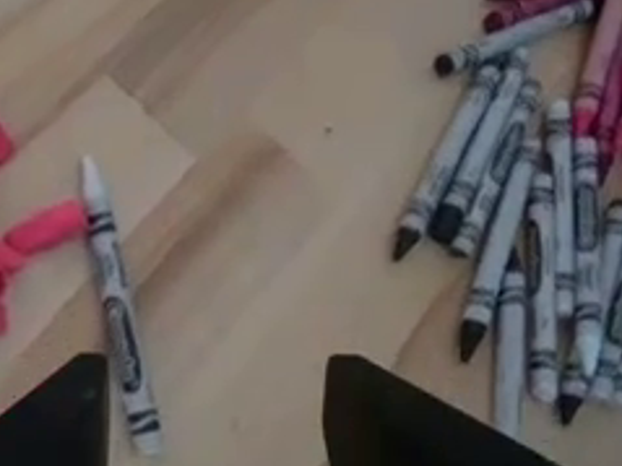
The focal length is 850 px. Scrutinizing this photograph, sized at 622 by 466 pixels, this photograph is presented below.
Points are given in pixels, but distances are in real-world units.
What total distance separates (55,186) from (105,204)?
0.02 meters

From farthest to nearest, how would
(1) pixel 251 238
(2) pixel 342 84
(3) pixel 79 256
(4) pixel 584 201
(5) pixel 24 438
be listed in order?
1. (4) pixel 584 201
2. (2) pixel 342 84
3. (1) pixel 251 238
4. (3) pixel 79 256
5. (5) pixel 24 438

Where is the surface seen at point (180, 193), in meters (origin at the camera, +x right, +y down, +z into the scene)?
(-0.043, -0.013, 0.273)

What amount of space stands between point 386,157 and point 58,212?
4.86 inches

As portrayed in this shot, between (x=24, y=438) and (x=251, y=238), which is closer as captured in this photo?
(x=24, y=438)

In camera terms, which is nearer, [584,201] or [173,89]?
[173,89]

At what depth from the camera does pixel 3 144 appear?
0.24m

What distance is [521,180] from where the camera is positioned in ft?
1.07

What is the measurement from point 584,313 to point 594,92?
0.09 meters

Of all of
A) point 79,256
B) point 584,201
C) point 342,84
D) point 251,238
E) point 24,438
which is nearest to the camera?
point 24,438

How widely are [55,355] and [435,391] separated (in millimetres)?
129

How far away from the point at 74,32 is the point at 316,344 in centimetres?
13.0

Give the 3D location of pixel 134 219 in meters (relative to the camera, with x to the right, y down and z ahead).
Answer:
(-0.057, -0.004, 0.263)

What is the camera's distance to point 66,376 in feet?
0.30

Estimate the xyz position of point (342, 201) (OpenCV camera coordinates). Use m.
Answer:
(0.009, -0.011, 0.299)

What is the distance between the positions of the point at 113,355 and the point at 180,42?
4.35 inches

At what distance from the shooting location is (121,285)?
0.25 metres

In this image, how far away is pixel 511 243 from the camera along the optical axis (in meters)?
0.32

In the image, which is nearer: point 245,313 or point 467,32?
point 245,313

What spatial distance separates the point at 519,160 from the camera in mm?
331

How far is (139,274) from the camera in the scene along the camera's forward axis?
259 mm

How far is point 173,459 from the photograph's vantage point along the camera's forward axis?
0.25 m

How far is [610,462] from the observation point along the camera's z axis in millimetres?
319
